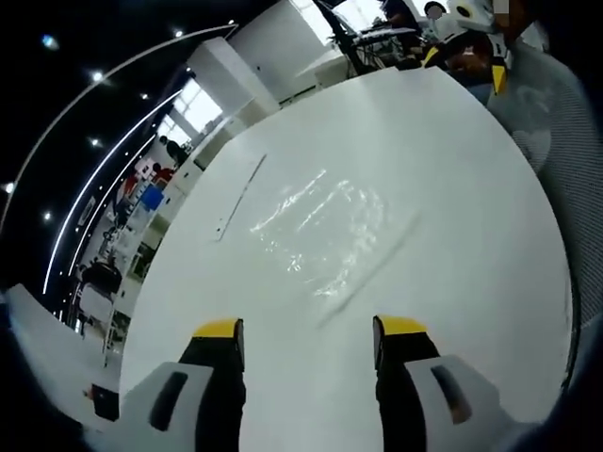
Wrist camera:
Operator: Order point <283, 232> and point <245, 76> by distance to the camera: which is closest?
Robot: Going with point <283, 232>.
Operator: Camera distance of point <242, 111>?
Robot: About 127.4 in from the camera.
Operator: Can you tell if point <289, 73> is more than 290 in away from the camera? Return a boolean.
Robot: false
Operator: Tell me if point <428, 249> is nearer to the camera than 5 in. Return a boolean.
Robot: false
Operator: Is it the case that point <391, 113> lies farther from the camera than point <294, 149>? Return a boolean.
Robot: false
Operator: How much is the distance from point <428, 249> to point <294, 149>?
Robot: It comes to 15.9 in.
